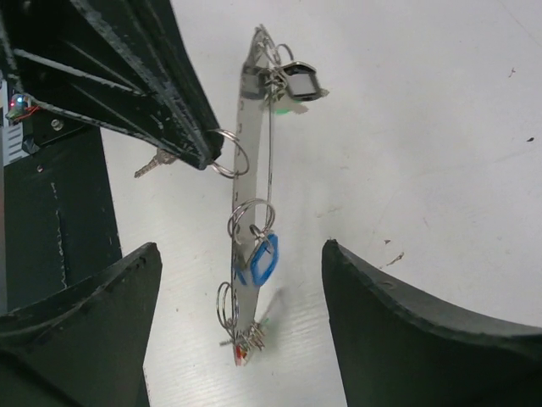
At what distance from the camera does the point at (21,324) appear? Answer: roughly 6.6 centimeters
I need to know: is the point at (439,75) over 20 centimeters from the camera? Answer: yep
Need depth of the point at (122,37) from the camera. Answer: roughly 10.7 centimeters
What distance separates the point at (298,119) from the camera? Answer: roughly 37.1 centimeters
